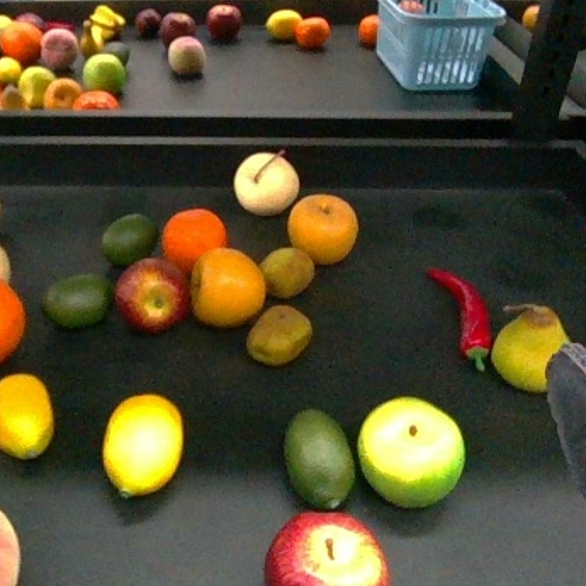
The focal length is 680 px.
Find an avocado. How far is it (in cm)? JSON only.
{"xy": [320, 457], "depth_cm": 55.1}
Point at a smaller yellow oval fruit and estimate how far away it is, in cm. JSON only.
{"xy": [22, 415], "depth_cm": 58.5}
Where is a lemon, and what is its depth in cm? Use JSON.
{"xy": [145, 444], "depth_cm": 55.6}
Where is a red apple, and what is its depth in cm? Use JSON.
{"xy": [326, 566], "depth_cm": 45.6}
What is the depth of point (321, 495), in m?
0.541
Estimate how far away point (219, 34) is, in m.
1.647
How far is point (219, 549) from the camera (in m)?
0.527
